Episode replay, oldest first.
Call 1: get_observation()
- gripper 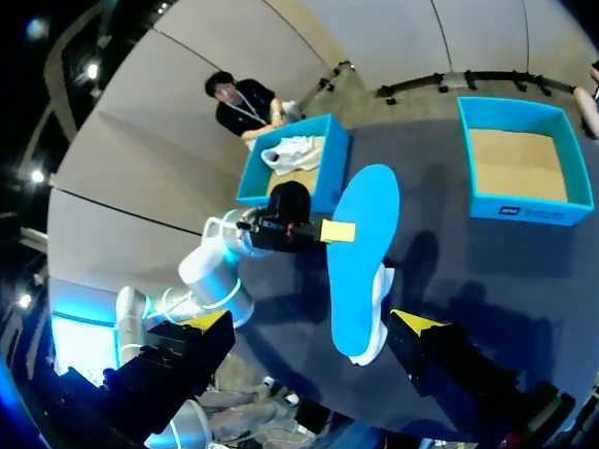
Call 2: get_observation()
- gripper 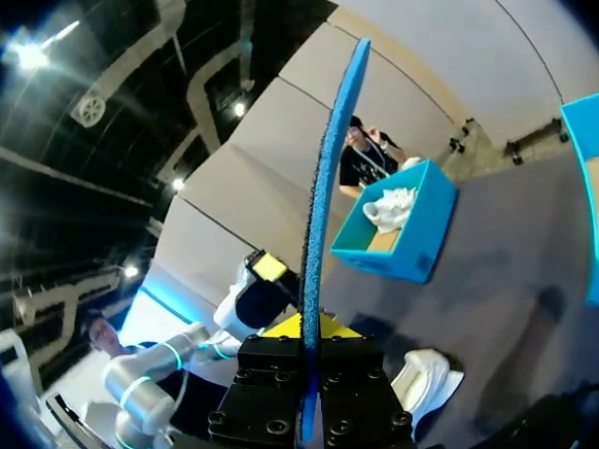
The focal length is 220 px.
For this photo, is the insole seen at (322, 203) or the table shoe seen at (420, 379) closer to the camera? The insole is nearer the lens.
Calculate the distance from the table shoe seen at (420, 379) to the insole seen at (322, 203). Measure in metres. Estimated: 0.394 m.
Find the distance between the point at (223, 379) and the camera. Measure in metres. Approximately 1.753 m.
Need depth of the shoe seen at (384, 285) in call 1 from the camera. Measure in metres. Roughly 0.502 m.
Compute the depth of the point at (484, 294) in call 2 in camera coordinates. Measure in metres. About 0.288 m.
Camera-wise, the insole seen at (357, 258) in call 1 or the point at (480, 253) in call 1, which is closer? The insole seen at (357, 258) in call 1, by the look of it.
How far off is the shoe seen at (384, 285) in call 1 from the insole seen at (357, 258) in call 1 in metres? My estimate is 0.313 m.
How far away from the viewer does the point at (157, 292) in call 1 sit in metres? Roughly 1.642 m from the viewpoint.
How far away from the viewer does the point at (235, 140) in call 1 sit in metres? The depth is 1.968 m.
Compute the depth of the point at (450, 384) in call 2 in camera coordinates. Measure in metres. It's about 0.218 m away.
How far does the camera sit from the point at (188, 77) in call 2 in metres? Somewhere near 3.362 m.
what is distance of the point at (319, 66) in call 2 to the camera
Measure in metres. Its depth is about 1.662 m.
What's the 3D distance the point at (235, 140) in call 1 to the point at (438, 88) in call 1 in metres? That's roughly 1.952 m.
